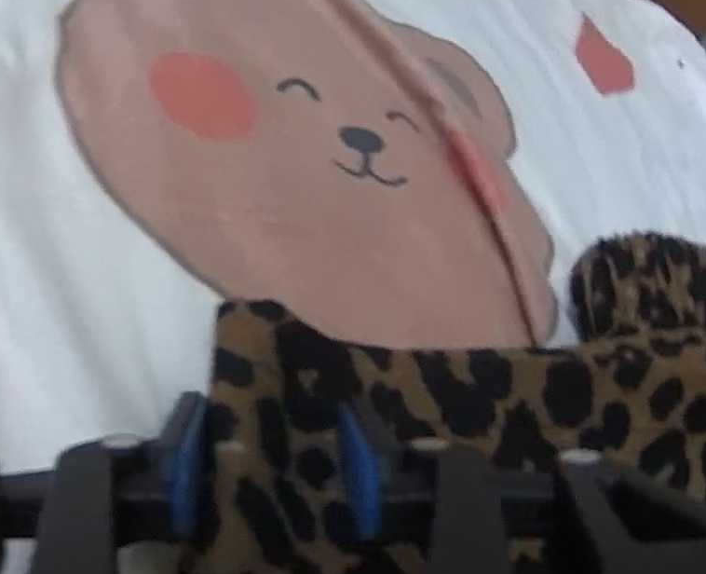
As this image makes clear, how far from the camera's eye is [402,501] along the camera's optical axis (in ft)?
0.327

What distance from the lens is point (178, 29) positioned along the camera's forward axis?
8.72 inches

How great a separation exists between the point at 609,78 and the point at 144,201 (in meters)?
0.315

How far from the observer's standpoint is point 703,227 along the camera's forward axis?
349mm

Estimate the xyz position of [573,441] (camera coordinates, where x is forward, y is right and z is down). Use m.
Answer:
(0.177, 0.060, 0.042)

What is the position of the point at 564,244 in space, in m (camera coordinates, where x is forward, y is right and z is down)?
(0.270, 0.086, -0.016)

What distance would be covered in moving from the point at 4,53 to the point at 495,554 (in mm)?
190

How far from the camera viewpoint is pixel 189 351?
16.6cm

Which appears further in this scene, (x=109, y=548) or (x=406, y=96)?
(x=406, y=96)

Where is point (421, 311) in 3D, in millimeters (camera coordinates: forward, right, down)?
(211, 21, 8)

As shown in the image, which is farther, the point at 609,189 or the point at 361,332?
the point at 609,189

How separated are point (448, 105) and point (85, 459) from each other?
204 mm

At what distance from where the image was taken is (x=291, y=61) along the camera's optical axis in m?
0.240

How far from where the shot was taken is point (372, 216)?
0.726ft

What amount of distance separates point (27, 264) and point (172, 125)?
68 millimetres

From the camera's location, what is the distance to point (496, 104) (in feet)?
0.983

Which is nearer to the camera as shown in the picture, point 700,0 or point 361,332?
point 361,332

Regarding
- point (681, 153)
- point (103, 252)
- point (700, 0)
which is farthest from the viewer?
point (700, 0)

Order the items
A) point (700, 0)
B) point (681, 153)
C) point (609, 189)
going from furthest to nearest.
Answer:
point (700, 0), point (681, 153), point (609, 189)

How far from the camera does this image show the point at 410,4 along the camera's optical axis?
311 millimetres

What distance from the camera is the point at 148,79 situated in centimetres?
20.3

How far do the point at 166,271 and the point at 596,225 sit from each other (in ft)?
0.644

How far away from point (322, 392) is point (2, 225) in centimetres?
8.9
